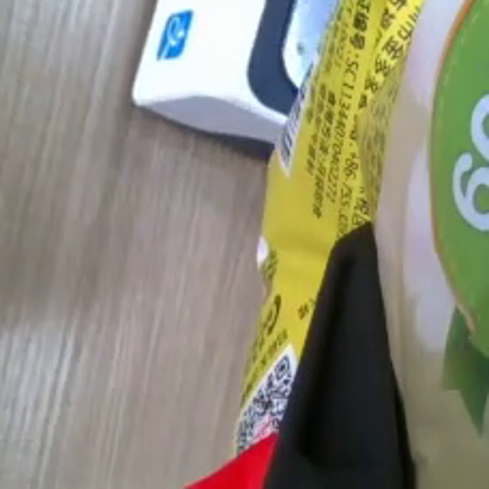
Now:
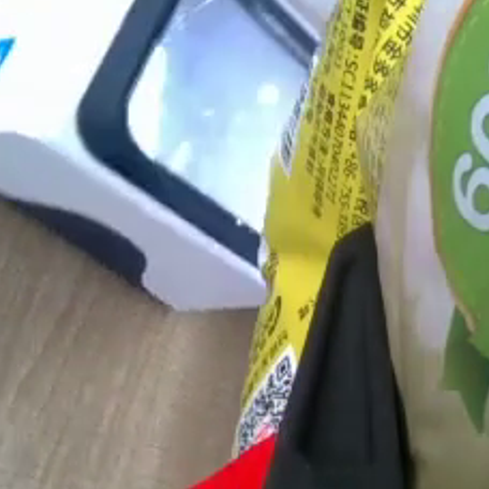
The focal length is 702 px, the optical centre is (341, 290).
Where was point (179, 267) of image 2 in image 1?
hidden
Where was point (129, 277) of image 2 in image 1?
hidden
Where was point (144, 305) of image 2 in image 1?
hidden
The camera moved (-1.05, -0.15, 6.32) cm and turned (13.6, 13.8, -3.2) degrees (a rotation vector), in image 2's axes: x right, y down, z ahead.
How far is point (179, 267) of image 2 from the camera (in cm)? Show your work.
In image 1: hidden, so can't triangulate
Depth by eye ≈ 25.2 cm
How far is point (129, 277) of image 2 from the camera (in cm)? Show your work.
In image 1: hidden, so can't triangulate
Depth by eye ≈ 27.8 cm
